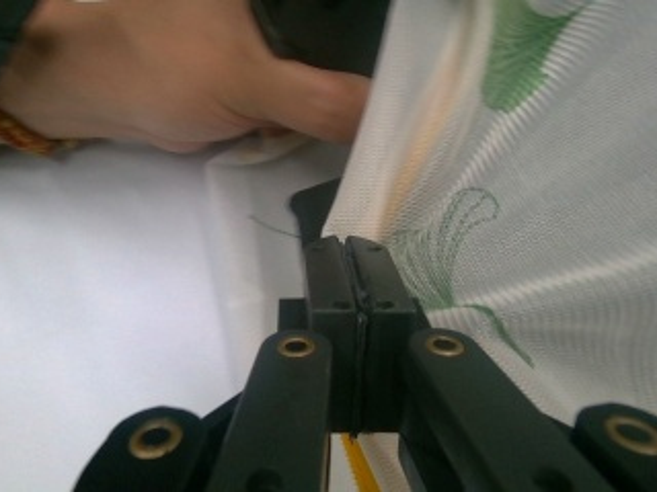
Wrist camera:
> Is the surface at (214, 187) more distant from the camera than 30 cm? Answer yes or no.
no
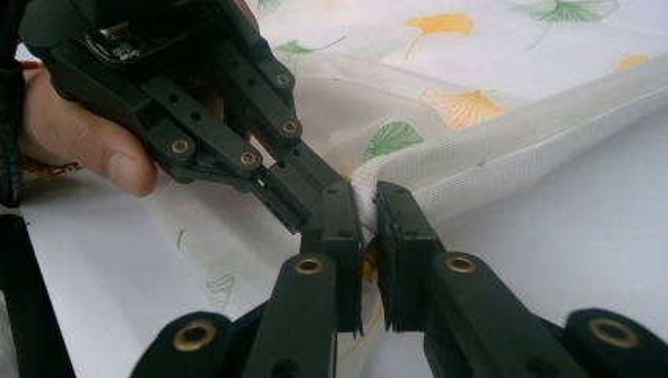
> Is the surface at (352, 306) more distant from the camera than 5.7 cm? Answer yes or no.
yes
